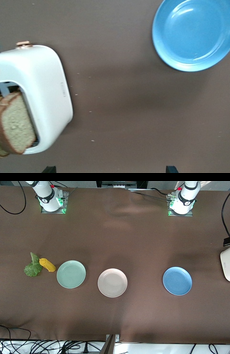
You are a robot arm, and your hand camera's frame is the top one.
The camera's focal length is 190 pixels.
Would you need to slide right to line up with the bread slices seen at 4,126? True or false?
false
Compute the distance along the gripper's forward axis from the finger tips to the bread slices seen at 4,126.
15.5 centimeters
